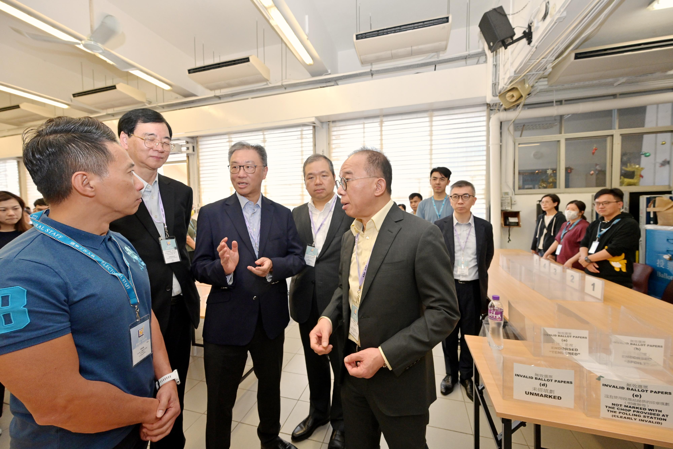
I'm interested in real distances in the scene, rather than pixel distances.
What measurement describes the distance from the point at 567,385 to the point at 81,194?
1.99m

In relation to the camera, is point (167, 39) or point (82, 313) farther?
point (167, 39)

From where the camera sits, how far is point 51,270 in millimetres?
726

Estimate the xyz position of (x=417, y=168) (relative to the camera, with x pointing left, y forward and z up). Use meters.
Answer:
(-1.48, 4.99, 1.03)

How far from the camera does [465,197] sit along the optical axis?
2.63m

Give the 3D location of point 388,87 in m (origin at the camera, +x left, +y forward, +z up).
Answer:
(-0.88, 4.61, 2.33)

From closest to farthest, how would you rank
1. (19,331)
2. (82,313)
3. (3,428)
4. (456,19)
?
(19,331) < (82,313) < (3,428) < (456,19)

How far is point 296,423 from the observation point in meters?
2.23

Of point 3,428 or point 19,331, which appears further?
point 3,428

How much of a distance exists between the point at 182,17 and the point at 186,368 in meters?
5.55

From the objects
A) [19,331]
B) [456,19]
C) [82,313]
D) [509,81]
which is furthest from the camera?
[456,19]

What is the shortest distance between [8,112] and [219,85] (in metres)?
5.26

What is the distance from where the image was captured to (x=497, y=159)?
4.51 metres

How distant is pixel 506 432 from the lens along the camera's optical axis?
4.11ft

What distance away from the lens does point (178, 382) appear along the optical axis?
1.29 metres

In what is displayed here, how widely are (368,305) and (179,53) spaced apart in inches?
263

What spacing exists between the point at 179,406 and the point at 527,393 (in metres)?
1.49

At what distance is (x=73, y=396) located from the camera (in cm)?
73

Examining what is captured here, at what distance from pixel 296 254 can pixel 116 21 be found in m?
3.98

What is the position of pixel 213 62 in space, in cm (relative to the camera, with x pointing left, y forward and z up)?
(263, 579, 344)

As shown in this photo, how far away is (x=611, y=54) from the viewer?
10.9 feet

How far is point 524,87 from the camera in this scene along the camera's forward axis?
3746 millimetres

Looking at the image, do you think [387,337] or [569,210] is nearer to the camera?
[387,337]
